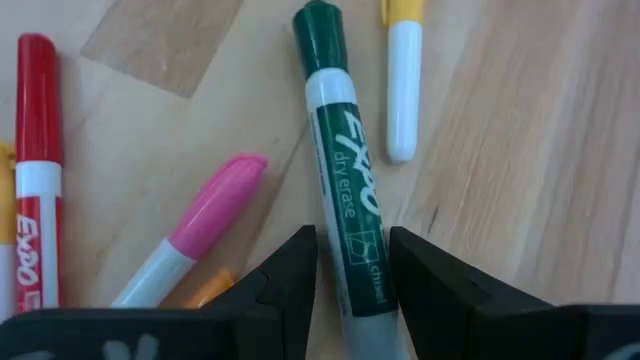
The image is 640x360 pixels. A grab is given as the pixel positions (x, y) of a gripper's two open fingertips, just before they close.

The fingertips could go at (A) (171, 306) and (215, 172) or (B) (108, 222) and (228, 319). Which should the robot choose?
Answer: B

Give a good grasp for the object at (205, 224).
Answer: [[138, 182], [257, 284]]

